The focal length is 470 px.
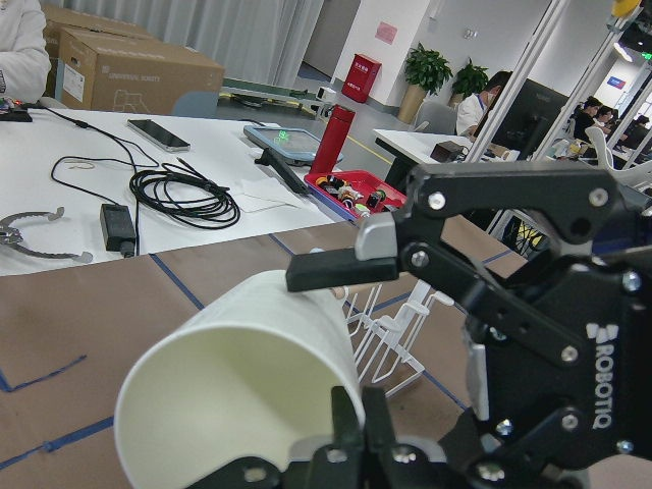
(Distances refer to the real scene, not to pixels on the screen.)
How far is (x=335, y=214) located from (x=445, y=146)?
1100 millimetres

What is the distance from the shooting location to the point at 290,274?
0.509 feet

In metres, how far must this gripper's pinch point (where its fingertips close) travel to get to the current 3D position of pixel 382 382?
0.51

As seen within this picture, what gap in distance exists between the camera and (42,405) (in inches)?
17.59

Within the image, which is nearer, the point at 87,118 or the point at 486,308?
the point at 486,308

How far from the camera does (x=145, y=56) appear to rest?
271.1cm

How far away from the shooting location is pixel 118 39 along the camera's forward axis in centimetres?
282.9

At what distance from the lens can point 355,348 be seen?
69.0cm

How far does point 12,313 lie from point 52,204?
37.1 centimetres

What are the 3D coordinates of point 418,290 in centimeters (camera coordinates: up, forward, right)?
(-6.3, 67.2, 12.7)

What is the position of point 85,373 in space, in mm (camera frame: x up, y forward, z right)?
(-133, 493, -254)

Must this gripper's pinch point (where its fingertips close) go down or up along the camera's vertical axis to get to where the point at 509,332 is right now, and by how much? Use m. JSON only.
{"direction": "up", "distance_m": 0.030}

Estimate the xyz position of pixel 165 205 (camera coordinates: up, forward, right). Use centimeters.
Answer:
(8.3, 95.6, -33.0)

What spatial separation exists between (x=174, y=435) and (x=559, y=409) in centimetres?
13.2

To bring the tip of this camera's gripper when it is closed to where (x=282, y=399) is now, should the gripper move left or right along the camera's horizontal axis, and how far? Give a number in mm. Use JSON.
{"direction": "left", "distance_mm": 31}

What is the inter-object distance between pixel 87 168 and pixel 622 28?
1.66 meters

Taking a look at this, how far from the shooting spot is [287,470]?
116 millimetres

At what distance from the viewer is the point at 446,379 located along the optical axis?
71.4cm

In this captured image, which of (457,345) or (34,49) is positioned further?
(34,49)

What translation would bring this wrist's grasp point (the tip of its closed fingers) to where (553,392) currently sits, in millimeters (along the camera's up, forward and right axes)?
(8, 1, 64)

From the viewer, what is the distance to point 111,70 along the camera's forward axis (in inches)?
101.62

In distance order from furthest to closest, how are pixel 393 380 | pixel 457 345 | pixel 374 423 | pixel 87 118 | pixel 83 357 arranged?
pixel 87 118
pixel 457 345
pixel 393 380
pixel 83 357
pixel 374 423

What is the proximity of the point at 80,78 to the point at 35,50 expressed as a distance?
1.40m

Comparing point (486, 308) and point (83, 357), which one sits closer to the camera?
point (486, 308)

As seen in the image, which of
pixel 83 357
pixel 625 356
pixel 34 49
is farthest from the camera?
pixel 34 49

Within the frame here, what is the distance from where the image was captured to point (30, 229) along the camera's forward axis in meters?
0.76

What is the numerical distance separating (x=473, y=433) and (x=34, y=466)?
15.52 inches
